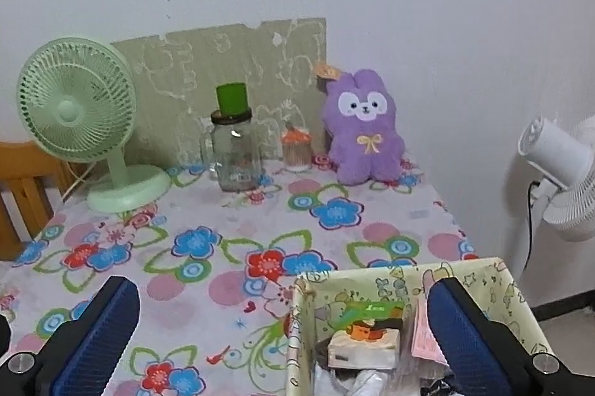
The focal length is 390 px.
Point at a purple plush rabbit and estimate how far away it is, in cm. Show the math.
Location: (368, 148)
Edges: (330, 134), (394, 122)
Apparent size = √((394 - 330)² + (134 - 122)²) = 65 px
Real size ≈ 11.9 cm
Distance = focal length · real size / apparent size = 390 · 11.9 / 65 = 71.4 cm
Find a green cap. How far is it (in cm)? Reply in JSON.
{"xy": [230, 96], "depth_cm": 63.2}
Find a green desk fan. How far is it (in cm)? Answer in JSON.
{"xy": [76, 88], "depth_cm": 52.0}
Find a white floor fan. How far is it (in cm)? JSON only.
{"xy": [589, 165], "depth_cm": 60.8}
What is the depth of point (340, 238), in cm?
54.2
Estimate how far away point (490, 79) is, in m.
0.745
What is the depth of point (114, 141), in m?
0.592
